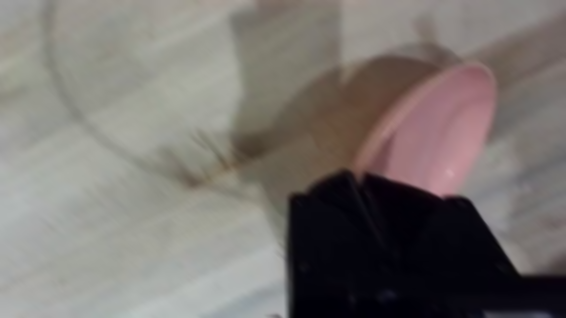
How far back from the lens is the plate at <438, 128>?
About 0.212 m.
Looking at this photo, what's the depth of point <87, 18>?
About 0.216 m.
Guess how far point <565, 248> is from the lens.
About 0.382 m.
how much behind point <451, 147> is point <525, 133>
About 0.064 m.
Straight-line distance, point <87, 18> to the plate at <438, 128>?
About 0.245 m.
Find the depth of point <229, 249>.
About 0.309 m.
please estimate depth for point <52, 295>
About 0.298 m.
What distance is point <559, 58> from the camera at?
About 0.280 m.
